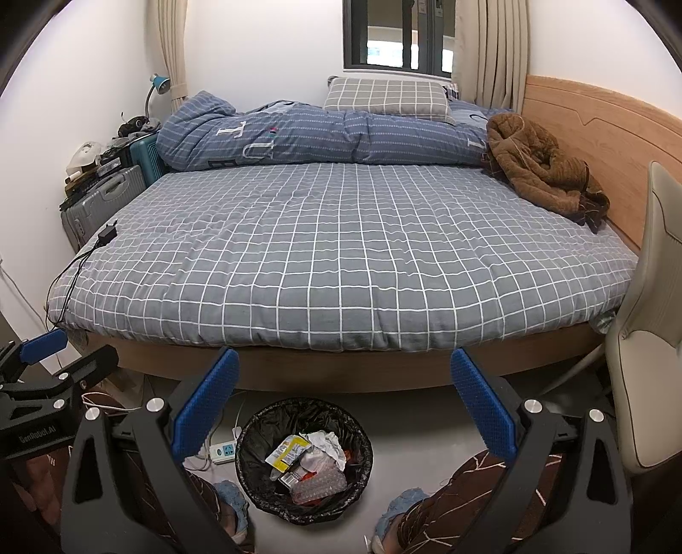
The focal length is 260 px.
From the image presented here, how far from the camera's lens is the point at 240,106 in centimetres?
121.6

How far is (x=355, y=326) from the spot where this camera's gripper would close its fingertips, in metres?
0.27

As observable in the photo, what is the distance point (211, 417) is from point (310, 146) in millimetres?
1077

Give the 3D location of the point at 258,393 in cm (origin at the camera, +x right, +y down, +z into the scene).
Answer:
(-29.5, 38.5, 78.3)

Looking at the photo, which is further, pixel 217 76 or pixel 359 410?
pixel 217 76

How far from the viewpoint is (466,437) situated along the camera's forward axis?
2.131ft

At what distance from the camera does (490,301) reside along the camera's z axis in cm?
40.7

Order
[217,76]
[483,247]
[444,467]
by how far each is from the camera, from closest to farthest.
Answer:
[483,247] < [444,467] < [217,76]

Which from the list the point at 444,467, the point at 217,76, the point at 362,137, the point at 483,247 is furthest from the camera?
the point at 217,76

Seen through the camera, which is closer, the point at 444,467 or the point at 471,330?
the point at 471,330

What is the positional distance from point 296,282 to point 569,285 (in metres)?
0.56

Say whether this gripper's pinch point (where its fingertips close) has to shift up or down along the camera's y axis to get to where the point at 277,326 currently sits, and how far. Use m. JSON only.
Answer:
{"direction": "down", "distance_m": 0.038}

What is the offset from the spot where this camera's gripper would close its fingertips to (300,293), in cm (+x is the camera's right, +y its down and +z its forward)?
(-7.5, -1.3, 28.1)

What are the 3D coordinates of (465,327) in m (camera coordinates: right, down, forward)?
(0.194, 0.081, 0.397)

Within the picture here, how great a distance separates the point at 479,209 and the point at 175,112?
140.5cm

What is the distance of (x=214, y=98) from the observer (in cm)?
107.2

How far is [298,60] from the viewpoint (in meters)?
1.09

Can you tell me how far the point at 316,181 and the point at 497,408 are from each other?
0.88 m

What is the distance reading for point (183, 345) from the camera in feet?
1.45

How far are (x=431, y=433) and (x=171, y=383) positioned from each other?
37.04 inches

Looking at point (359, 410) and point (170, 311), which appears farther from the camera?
point (359, 410)

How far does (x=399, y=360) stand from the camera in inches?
18.35

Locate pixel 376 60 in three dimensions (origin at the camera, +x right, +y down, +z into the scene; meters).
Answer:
(0.175, -1.324, 1.184)

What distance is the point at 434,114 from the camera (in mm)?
976

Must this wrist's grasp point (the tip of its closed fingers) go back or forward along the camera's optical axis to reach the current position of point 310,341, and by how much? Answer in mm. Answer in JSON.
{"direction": "forward", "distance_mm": 267}

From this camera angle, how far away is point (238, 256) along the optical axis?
50.0cm

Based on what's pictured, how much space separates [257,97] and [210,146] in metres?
0.50
